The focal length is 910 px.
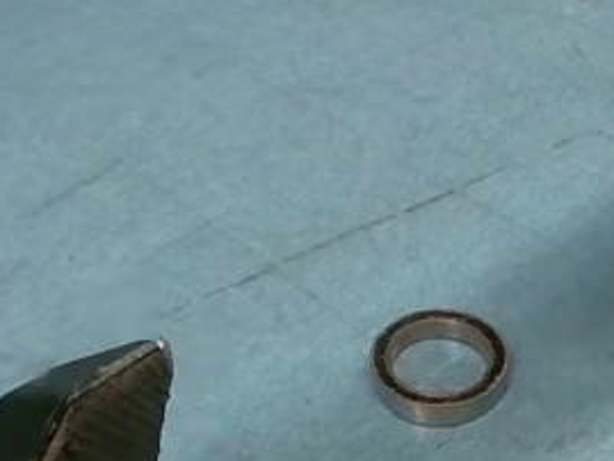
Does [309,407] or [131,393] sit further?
[309,407]

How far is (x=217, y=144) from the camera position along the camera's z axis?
187mm

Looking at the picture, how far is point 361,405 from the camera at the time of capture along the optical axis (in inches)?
5.15

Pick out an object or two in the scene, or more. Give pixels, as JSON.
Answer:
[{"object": "tiny thin ring", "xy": [441, 368]}]

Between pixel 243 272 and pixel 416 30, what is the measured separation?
0.094 metres

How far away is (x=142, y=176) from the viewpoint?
0.592 feet

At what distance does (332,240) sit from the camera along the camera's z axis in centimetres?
16.0

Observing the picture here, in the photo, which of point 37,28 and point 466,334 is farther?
point 37,28

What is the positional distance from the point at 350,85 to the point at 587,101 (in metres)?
0.052

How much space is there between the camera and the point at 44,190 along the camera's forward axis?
0.179m

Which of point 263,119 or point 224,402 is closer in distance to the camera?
point 224,402

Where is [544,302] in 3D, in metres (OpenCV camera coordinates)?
(0.038, 0.012, 0.144)

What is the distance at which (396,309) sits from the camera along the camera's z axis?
14.6cm

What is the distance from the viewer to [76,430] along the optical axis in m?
0.083

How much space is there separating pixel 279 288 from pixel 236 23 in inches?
3.97

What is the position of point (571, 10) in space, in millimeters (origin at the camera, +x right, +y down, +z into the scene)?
(67, -55, 225)

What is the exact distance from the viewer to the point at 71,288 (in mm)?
156

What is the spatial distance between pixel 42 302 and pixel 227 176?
43mm
